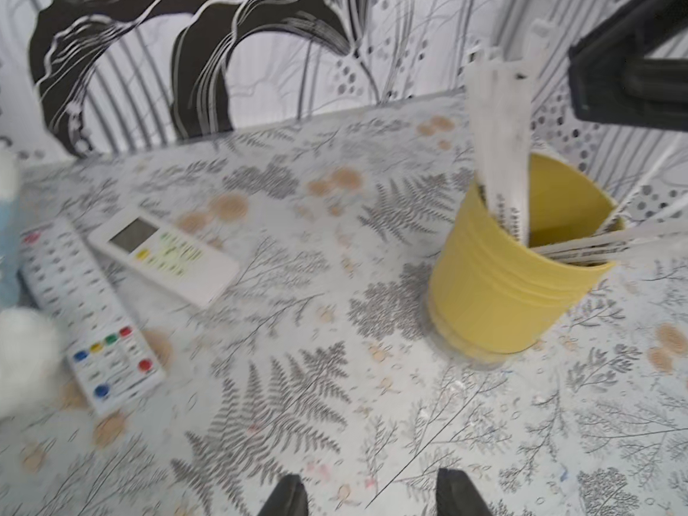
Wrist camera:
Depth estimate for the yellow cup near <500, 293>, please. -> 288 mm
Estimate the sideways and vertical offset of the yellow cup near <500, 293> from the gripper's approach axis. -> right by 95 mm and down by 61 mm
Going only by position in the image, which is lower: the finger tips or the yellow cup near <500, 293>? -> the finger tips
